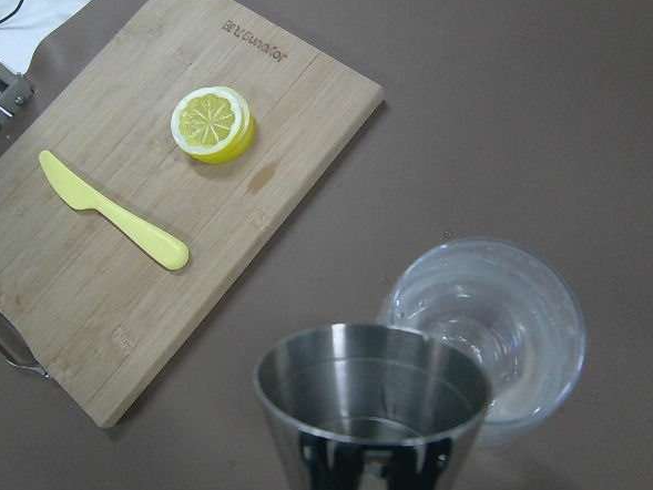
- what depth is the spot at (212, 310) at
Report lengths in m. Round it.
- It's roughly 0.39 metres from the lens.
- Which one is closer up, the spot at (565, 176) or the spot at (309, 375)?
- That's the spot at (309, 375).
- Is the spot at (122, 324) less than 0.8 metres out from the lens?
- Yes
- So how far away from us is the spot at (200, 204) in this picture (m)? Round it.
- About 0.40 metres.
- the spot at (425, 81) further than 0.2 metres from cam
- Yes
